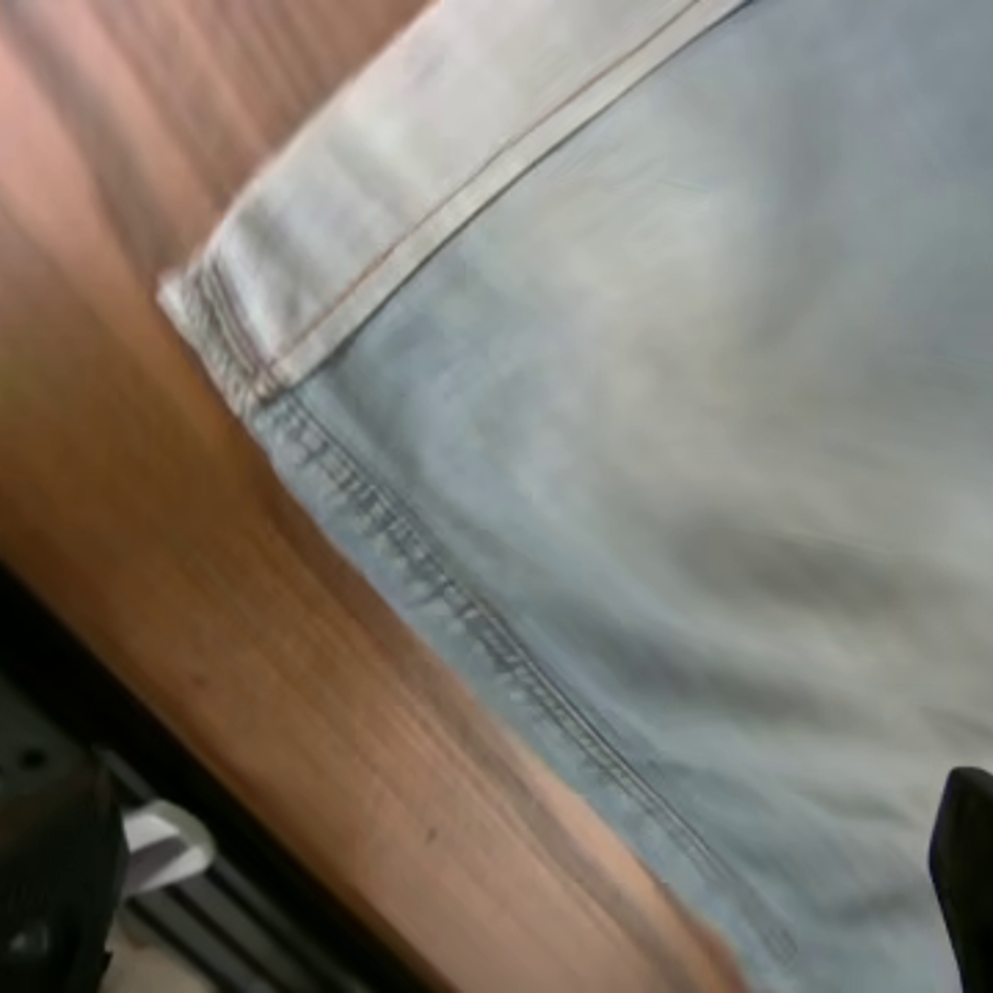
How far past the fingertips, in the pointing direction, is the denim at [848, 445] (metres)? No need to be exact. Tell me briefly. Around 0.12 m forward.
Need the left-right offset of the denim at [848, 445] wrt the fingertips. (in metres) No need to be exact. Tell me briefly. 0.07 m right or so.
